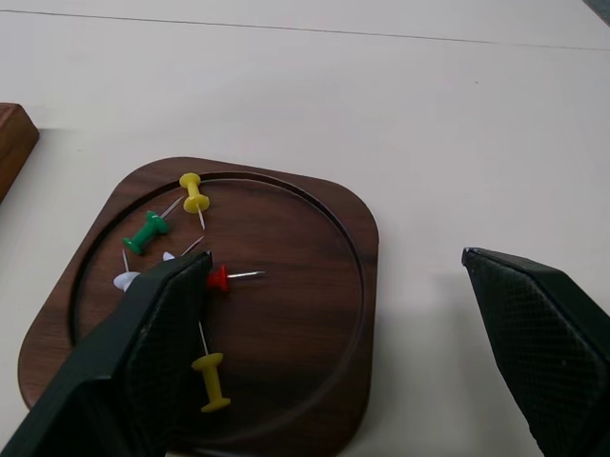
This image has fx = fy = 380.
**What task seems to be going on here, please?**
Possibly picking up or placing pushpins.

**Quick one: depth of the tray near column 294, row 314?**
around 11 cm

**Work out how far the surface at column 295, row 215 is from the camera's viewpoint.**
around 13 cm

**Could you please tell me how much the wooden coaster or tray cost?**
Sorry, the photo can't show that.

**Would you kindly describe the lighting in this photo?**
The light is soft and fairly even, with faint shadows on the pale surface.

